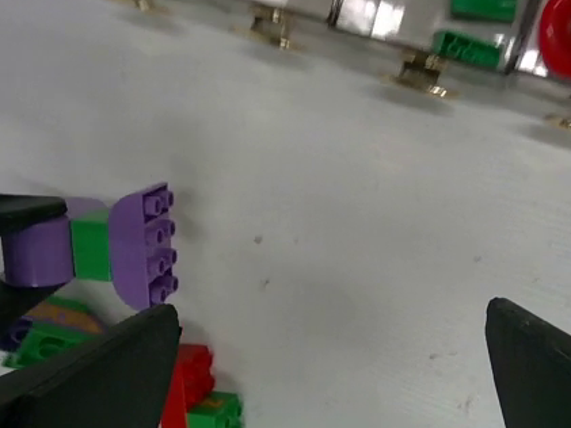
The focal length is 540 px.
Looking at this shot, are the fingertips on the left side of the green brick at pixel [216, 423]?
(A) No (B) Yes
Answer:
(A)
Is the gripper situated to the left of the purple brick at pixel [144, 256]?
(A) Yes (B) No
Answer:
(B)
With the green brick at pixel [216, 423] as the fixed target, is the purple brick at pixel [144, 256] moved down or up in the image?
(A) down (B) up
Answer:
(A)
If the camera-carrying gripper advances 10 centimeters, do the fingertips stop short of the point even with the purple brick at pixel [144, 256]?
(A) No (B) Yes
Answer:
(A)
